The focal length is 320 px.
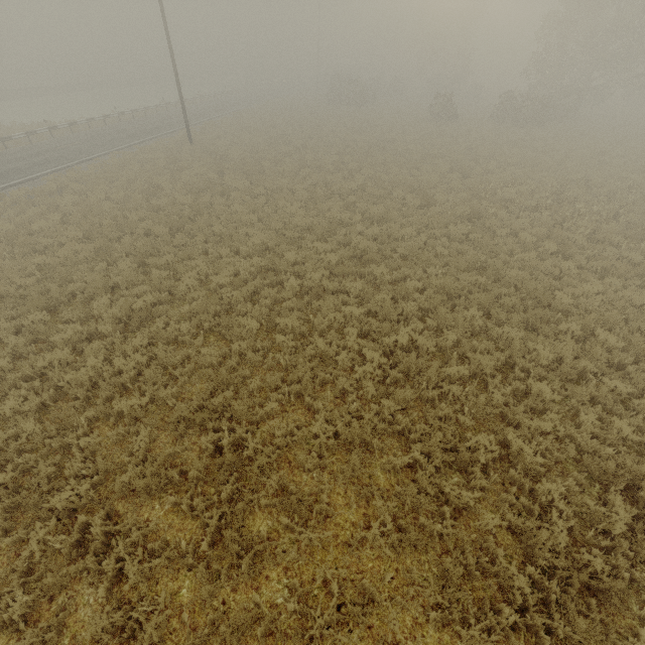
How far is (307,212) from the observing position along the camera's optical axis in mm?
15445

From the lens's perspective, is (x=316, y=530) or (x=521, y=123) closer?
(x=316, y=530)

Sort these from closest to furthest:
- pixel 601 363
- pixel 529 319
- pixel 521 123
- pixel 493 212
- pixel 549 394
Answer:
pixel 549 394 → pixel 601 363 → pixel 529 319 → pixel 493 212 → pixel 521 123

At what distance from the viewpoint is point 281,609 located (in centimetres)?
427

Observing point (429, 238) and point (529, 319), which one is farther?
point (429, 238)

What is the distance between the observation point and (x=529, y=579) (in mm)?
4836

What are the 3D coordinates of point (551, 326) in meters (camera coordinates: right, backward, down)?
(6.42, -9.02, 0.10)

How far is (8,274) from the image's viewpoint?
1018 cm

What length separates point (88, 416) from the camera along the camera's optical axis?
6668mm

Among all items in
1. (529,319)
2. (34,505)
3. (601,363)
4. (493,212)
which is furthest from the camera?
(493,212)

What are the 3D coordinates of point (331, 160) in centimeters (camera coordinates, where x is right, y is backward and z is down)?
(56, -2111, -1059)

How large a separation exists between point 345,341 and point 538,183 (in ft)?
54.3

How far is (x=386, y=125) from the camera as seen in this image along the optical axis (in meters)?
31.1

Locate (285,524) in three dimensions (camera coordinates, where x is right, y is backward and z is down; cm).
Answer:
(-60, -524, 328)

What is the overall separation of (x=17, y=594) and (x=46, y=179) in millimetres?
21899

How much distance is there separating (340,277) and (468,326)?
162 inches

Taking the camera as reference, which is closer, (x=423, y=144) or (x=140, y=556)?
(x=140, y=556)

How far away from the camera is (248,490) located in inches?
220

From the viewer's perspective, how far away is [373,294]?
10164 mm
